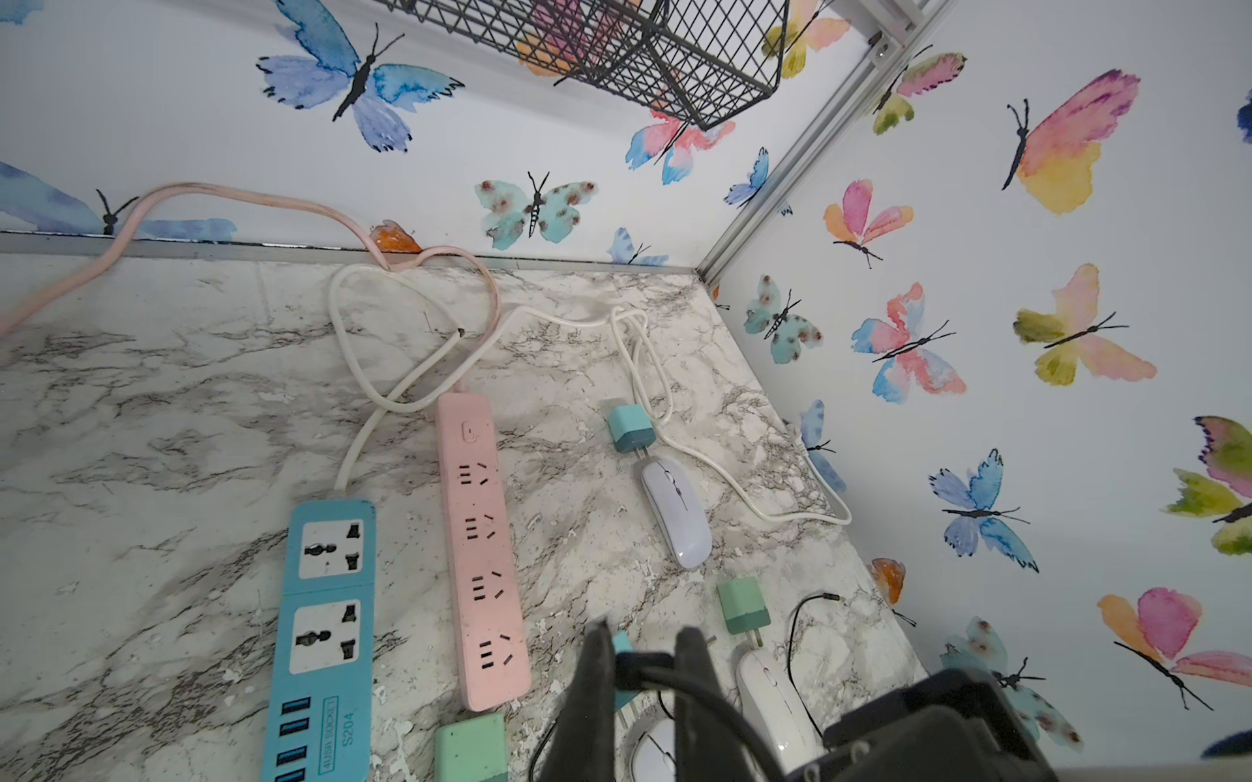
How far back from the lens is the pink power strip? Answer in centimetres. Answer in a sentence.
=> The pink power strip lies at roughly 31.2 cm from the camera.
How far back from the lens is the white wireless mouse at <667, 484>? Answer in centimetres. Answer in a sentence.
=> The white wireless mouse at <667, 484> lies at roughly 47.4 cm from the camera.
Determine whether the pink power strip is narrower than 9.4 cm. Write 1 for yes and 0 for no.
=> 1
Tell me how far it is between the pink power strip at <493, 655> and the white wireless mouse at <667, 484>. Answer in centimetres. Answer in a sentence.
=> The distance of the pink power strip at <493, 655> from the white wireless mouse at <667, 484> is about 22.9 cm.
